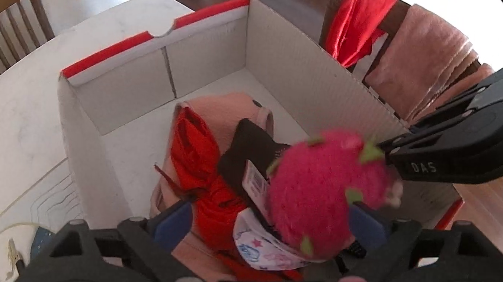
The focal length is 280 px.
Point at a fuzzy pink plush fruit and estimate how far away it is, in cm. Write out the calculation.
Location: (328, 172)
Endpoints: (282, 238), (364, 142)
Apparent size = √((364 − 282)² + (238 − 142)²) = 126 px
Actual size ≈ 8.1 cm
Depth = focal length × actual size / apparent size = 280 × 8.1 / 126 = 18.0 cm
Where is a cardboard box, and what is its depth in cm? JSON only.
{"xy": [119, 97], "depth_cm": 24.4}
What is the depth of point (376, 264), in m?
0.068
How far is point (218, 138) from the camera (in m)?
0.213
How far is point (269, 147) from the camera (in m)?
0.233
